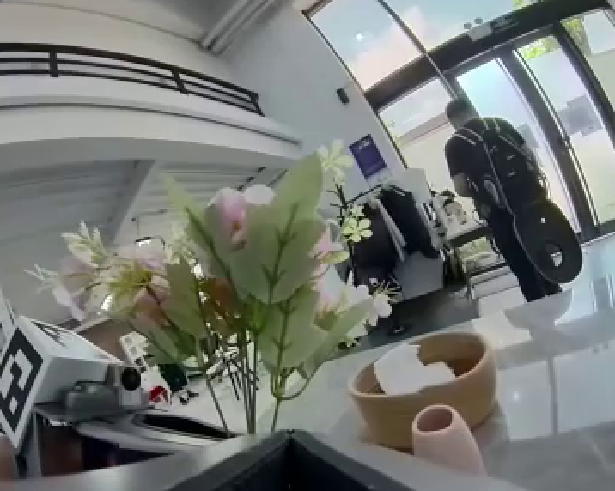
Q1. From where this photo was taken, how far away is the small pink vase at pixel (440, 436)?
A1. The small pink vase at pixel (440, 436) appears at a camera distance of 15.6 centimeters.

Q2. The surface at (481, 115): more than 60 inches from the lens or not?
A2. yes

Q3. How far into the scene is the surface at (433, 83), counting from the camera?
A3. The surface at (433, 83) sits 305.1 centimeters from the camera.

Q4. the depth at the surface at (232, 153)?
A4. From the viewpoint of this photo, the surface at (232, 153) is 264.2 centimeters away.

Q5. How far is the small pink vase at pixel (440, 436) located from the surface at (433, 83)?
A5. The distance separating the small pink vase at pixel (440, 436) and the surface at (433, 83) is roughly 397.0 centimeters.

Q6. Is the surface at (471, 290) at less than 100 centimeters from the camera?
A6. no

